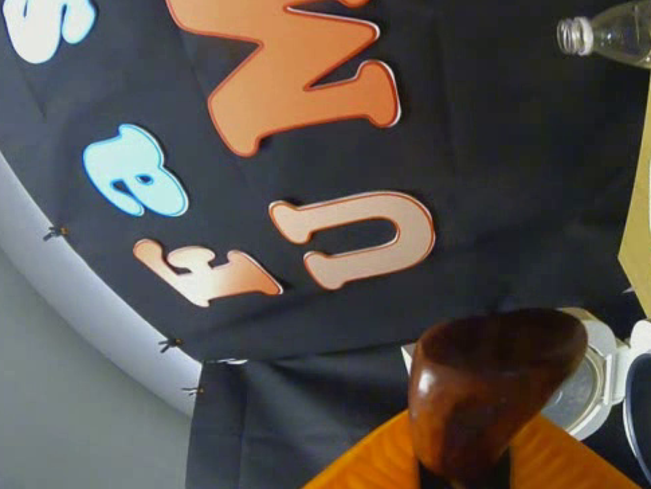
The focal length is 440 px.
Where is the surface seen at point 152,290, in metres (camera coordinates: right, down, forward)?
(-0.482, 0.147, 1.109)

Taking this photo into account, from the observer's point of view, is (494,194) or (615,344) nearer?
(615,344)

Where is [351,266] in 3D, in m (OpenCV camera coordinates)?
(0.055, 0.056, 0.955)

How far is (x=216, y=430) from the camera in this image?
4.620 ft

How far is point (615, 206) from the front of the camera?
29.49 inches

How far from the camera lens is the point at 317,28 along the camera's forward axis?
0.536 meters

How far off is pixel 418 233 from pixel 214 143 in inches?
17.55

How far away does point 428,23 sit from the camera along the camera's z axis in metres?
0.508

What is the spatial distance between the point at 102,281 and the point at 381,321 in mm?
820

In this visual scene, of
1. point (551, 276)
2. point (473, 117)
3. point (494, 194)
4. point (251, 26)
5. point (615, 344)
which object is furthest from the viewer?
point (551, 276)

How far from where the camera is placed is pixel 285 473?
46.76 inches

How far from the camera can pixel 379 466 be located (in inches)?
3.88

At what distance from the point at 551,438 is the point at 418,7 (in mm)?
580

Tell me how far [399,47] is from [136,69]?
1.434 feet

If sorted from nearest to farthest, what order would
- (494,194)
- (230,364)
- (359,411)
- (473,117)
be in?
(473,117), (494,194), (359,411), (230,364)

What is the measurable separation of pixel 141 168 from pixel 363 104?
459 mm

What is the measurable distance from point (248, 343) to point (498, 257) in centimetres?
77.4

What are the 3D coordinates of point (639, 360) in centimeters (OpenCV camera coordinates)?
(31.3, 15.1, 34.8)

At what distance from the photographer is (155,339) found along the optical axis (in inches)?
54.27

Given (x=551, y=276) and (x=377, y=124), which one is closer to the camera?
(x=377, y=124)

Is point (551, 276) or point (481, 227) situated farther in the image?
point (551, 276)

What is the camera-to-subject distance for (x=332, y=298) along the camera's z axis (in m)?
1.051

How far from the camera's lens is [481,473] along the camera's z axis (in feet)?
0.289
